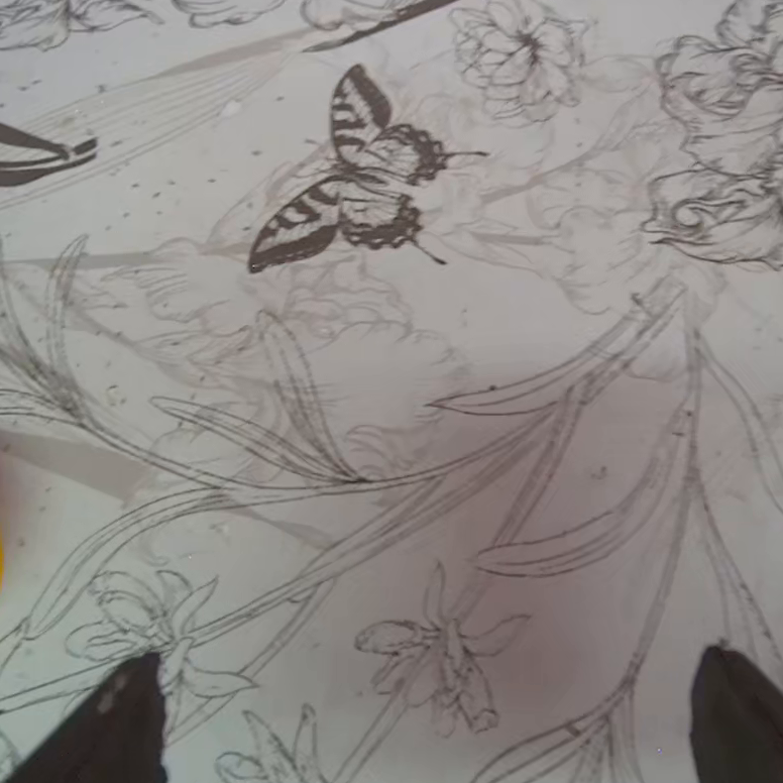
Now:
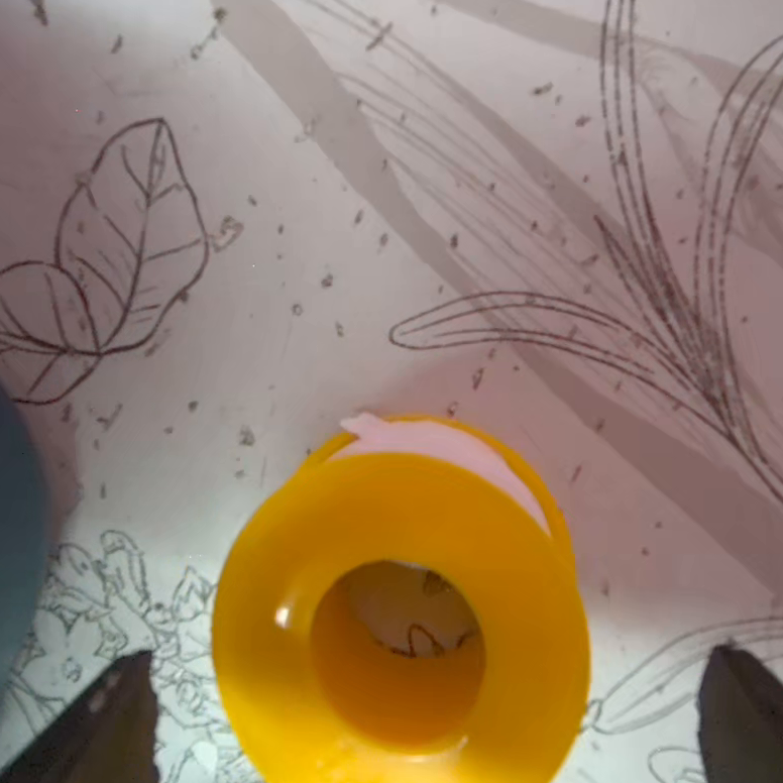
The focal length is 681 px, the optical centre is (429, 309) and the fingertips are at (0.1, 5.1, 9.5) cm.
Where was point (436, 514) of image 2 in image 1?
out of view
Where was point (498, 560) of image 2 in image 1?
out of view
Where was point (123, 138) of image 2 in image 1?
out of view
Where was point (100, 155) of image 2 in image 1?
out of view
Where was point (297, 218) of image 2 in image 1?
out of view
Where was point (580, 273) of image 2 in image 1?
out of view
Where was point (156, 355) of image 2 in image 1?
out of view
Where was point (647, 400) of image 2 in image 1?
[32, 424]
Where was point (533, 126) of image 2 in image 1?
out of view
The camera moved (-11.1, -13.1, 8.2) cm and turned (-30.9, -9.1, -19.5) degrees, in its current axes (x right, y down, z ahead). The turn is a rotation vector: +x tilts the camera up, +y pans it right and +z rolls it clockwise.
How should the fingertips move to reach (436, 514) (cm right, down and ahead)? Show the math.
Match in image 1: out of view, so can't triangulate
Depth by eye ≈ 9.9 cm
Right of the camera ≈ 0.1 cm
Down from the camera ≈ 2.8 cm
Offset = (right, down, depth) − fingertips = (0.1, 2.8, 9.9) − (0.1, 5.1, 9.5) = (0.0, -2.3, 0.4) cm
Between the fingers? no
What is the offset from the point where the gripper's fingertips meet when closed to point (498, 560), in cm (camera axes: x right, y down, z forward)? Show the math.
Match in image 1: out of view, so can't triangulate
Depth by eye ≈ 9.9 cm
Right of the camera ≈ 1.0 cm
Down from the camera ≈ 3.4 cm
Offset = (right, down, depth) − fingertips = (1.0, 3.4, 9.9) − (0.1, 5.1, 9.5) = (0.9, -1.7, 0.4) cm
Between the fingers? maybe
